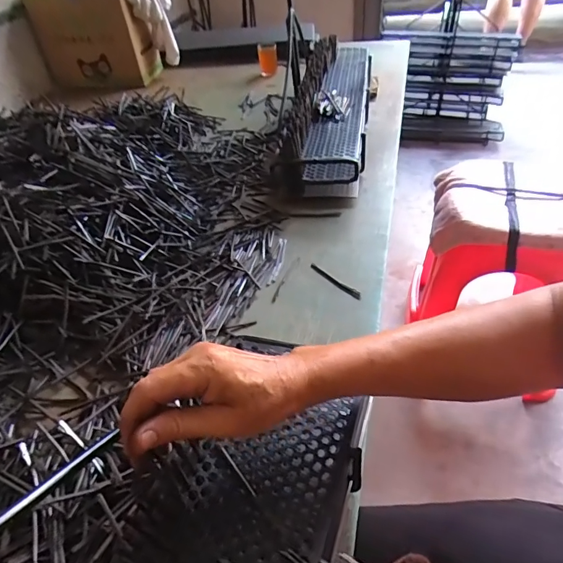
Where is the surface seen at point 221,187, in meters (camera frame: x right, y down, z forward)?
(-0.113, -0.177, 0.813)

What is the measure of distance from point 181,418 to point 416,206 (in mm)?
1785

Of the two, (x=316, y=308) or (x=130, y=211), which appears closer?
(x=316, y=308)

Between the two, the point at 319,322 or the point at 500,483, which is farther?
the point at 500,483

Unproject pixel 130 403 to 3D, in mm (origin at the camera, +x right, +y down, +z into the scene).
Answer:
(-91, 74, 258)

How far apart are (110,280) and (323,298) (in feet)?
0.974

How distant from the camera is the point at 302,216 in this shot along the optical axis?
737 millimetres

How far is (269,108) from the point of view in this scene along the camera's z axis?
1122mm

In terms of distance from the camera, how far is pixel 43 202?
0.600 m

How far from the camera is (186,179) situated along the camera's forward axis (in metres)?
0.788

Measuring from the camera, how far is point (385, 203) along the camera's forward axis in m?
0.762

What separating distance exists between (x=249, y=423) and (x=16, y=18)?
57.73 inches

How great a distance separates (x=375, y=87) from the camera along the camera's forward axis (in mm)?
1137

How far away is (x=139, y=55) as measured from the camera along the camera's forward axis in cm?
131.5

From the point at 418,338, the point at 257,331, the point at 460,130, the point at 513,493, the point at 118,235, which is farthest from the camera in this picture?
the point at 460,130

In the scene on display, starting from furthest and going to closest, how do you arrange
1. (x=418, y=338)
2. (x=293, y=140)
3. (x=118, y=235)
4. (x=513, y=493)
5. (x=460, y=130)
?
(x=460, y=130), (x=513, y=493), (x=293, y=140), (x=118, y=235), (x=418, y=338)

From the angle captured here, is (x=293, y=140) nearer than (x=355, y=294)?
No

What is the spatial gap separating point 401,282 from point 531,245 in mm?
646

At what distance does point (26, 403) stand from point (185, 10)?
6.919 feet

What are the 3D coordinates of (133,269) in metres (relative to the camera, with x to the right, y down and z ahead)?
(-0.216, -0.017, 0.630)

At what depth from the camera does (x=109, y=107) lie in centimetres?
98.5

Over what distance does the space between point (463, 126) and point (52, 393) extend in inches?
91.67

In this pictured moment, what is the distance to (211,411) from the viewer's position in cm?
27.3
